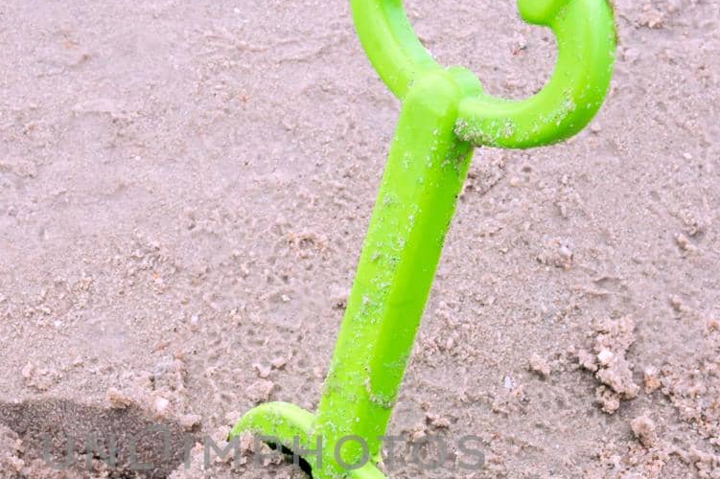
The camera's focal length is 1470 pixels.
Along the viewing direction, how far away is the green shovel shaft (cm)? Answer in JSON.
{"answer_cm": 50.4}
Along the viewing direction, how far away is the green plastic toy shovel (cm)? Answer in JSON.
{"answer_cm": 47.9}
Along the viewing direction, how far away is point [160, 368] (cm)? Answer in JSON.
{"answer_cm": 64.3}
